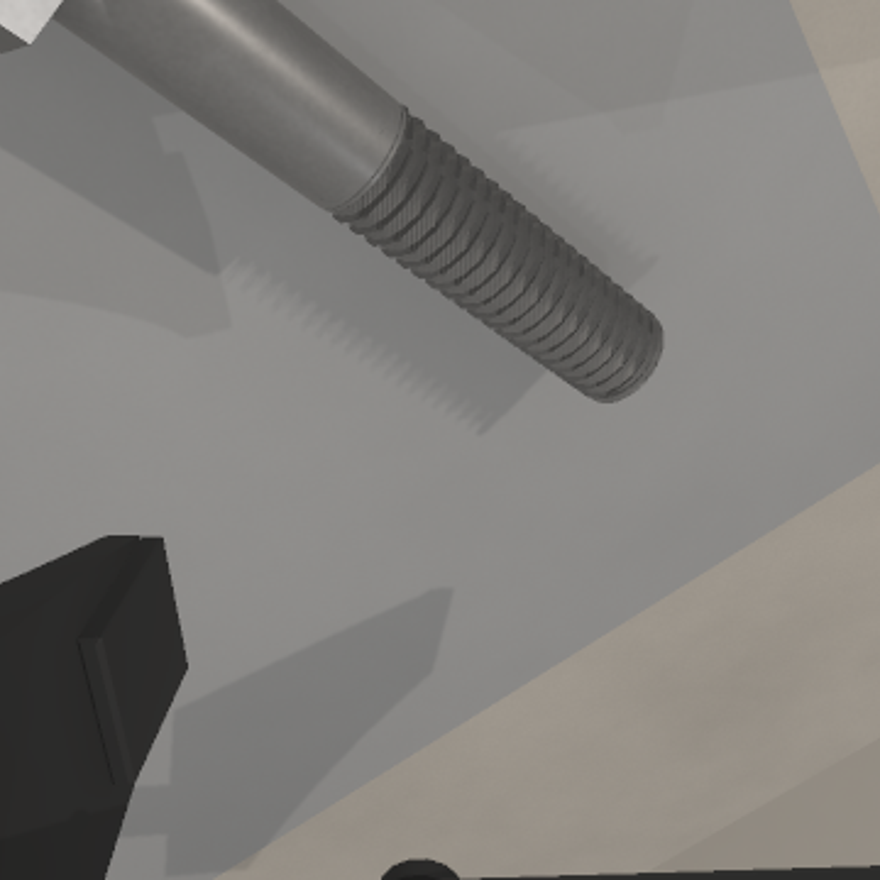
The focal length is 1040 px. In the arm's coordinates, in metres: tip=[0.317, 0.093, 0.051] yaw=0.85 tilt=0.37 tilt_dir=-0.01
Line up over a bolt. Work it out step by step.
Bolt: pixel (360, 167)
Where the gripper would land: (496, 302)
Gap right in the image ≈ -0.020 m
Gap up in the image ≈ 0.035 m
Image right, in the arm's axes = (cos(yaw), sin(yaw)) = (cos(0.85), sin(0.85)) = (0.660, 0.751)
Image up, in the arm's axes = (-sin(yaw), cos(yaw)) = (-0.751, 0.660)
Move = gap right × image right + gap up × image up = -0.020 × (0.660, 0.751) + 0.035 × (-0.751, 0.660) = (-0.039, 0.008) m
Goal = tip + move = (0.317, 0.093) + (-0.039, 0.008) = (0.278, 0.101) m
Distance to move = √((-0.039)² + 0.008²) = 0.040 m
Already lined up (within 0.02 m)? 0.040 ≥ 0.02, so no
